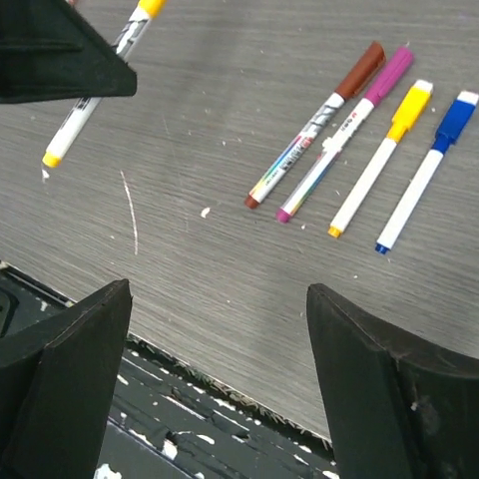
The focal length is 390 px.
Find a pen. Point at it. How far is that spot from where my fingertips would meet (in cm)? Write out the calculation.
Where the fingertips would meet: pixel (217, 291), depth ≈ 14.9 cm
Pen: pixel (460, 112), depth ≈ 23.5 cm
Ahead = object depth - fingertip depth = 23.5 - 14.9 = 8.6 cm
Right of the fingertips ≈ 14.6 cm
Down from the fingertips ≈ -9.8 cm
Straight-line distance = √(ahead² + right² + down²) = √(8.6² + 14.6² + (-9.8)²) = 19.6 cm
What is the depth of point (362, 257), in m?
0.259
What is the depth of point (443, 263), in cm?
23.9
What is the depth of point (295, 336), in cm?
27.0
